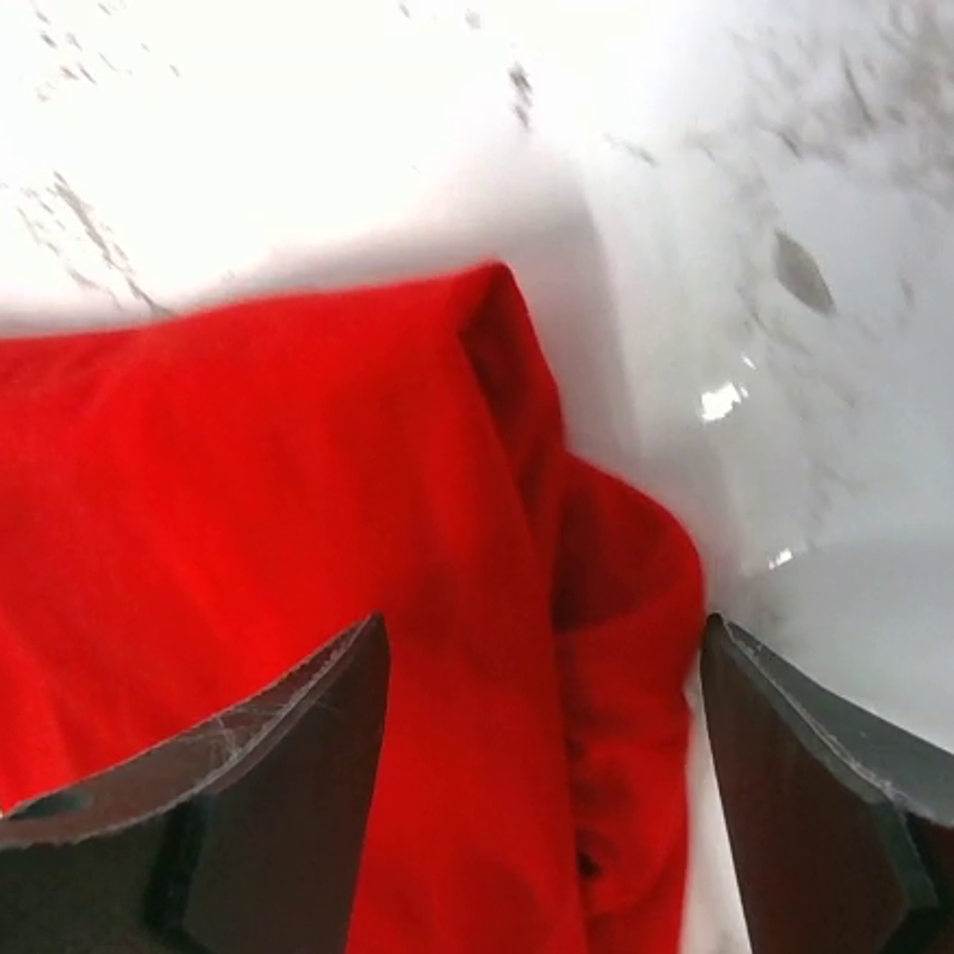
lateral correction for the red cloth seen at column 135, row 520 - Left 0.100 m.
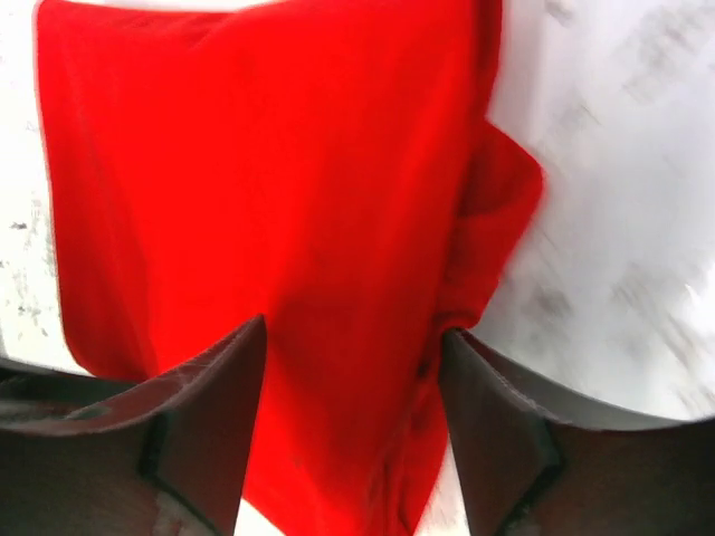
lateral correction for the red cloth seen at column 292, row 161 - Left 0.019 m.
